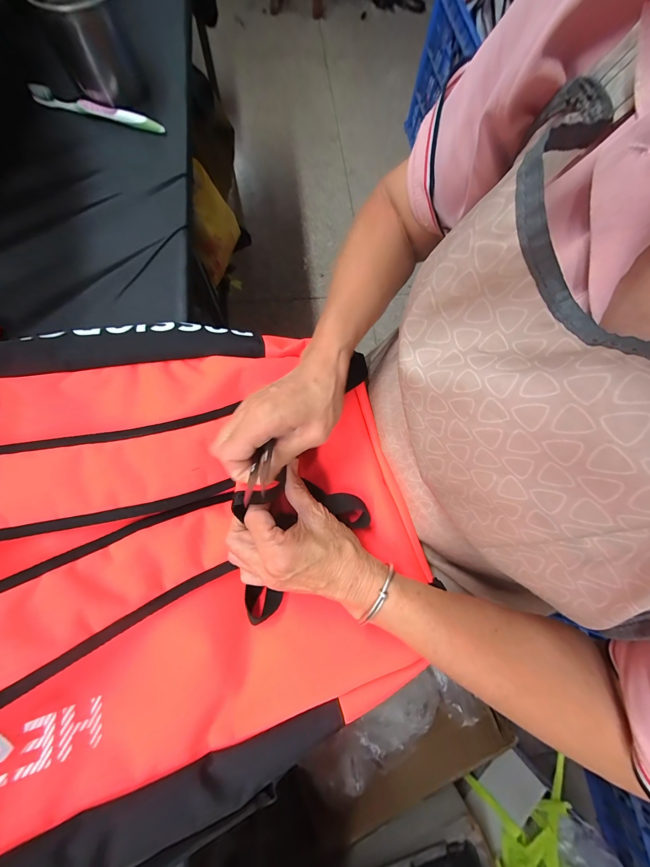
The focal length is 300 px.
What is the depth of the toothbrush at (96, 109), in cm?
41.9
